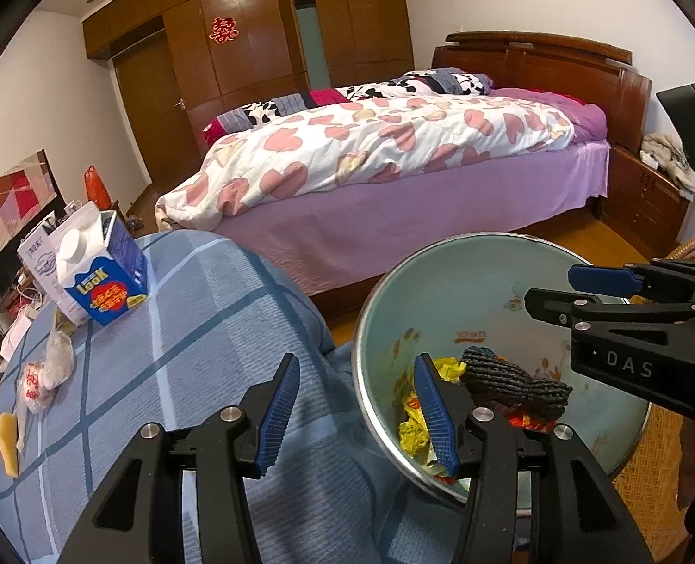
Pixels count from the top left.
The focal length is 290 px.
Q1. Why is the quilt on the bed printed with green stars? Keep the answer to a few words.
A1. It's printed with pinkish hearts, not green stars.

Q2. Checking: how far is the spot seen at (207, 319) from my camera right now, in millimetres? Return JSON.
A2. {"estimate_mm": 187}

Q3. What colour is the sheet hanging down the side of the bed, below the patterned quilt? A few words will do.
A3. Light purple

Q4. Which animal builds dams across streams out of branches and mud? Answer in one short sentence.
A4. Beavers build dams out of branches and mud.

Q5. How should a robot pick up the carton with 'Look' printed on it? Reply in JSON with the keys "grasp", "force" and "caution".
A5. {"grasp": "close the fingers on two opposite sides of the carton's body", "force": "gentle, so the carton isn't crushed", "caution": "keep it upright in case there is liquid inside"}

